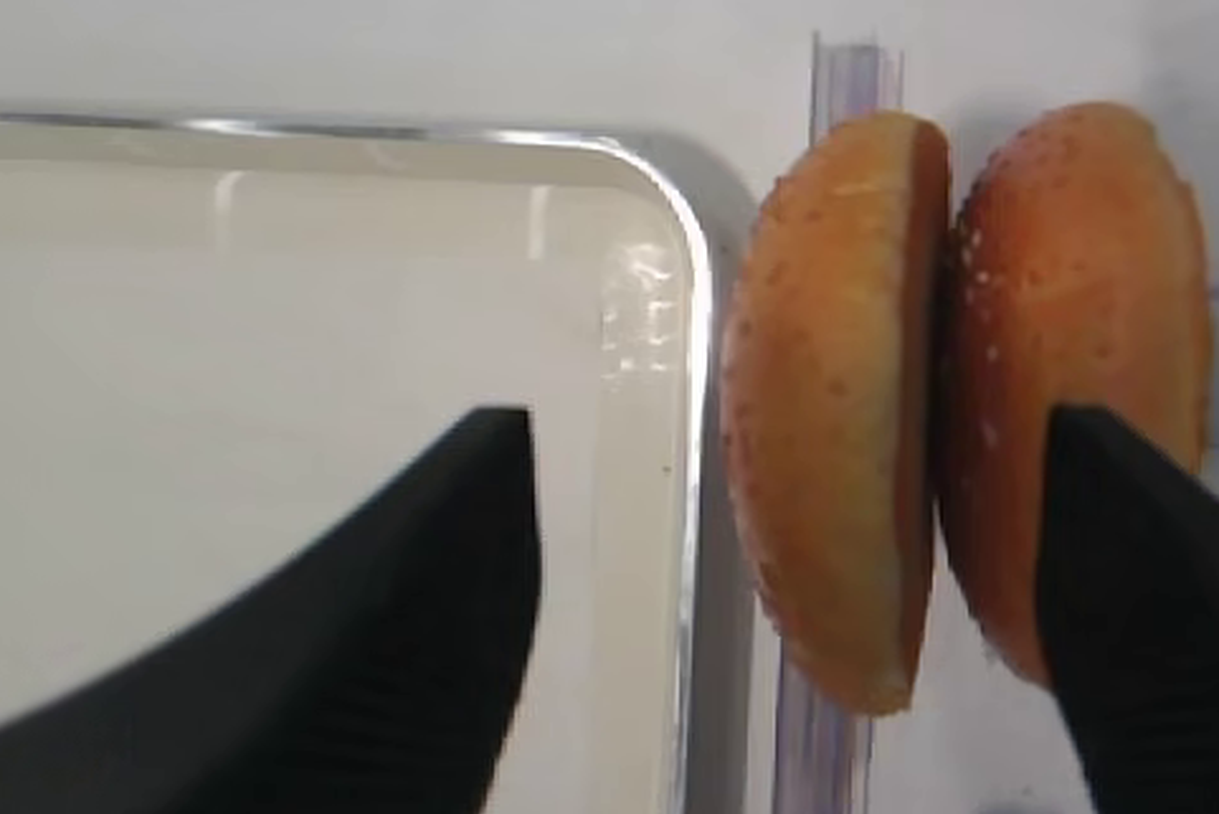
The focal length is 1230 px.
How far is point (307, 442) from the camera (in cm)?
29.0
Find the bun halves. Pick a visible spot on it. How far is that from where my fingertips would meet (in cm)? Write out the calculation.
Where the fingertips would meet: at (786, 485), depth ≈ 12.2 cm
Bun halves: at (974, 401), depth ≈ 18.1 cm
Forward = object depth - fingertip depth = 18.1 - 12.2 = 5.9 cm
Right of the fingertips ≈ 2.7 cm
Down from the fingertips ≈ 0.0 cm
Total distance = √(forward² + right² + down²) = √(5.9² + 2.7² + 0.0²) = 6.5 cm
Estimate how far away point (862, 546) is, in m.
0.158
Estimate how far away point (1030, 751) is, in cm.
26.1
